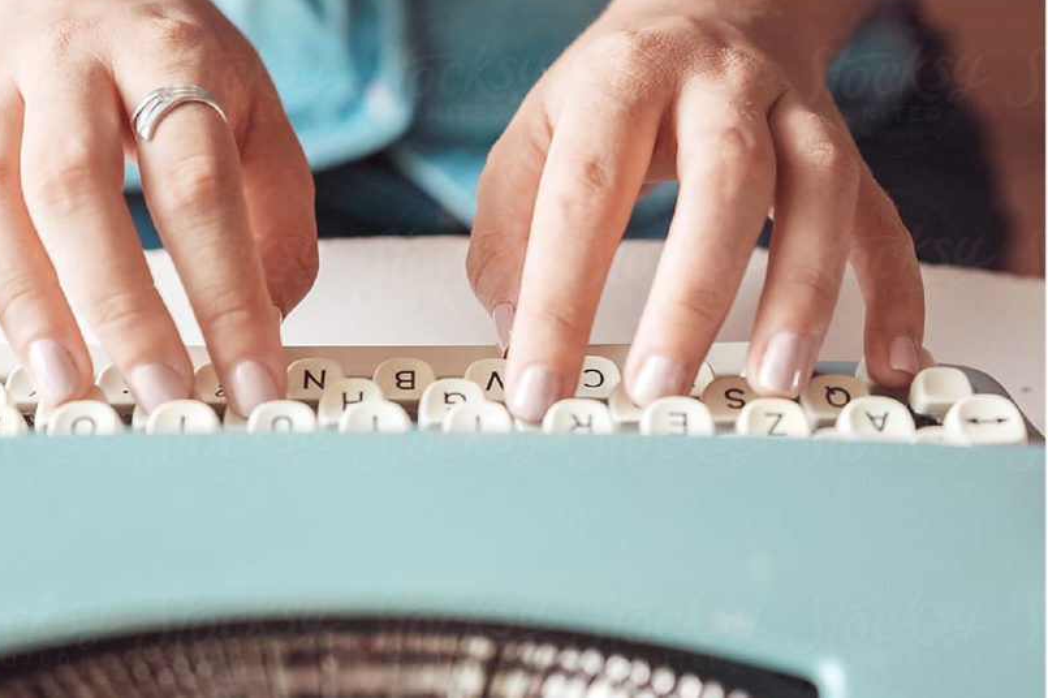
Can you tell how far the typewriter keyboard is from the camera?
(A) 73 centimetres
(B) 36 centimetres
(B)
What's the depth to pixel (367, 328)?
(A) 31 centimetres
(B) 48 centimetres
(B)
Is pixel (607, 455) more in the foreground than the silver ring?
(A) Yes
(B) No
(A)
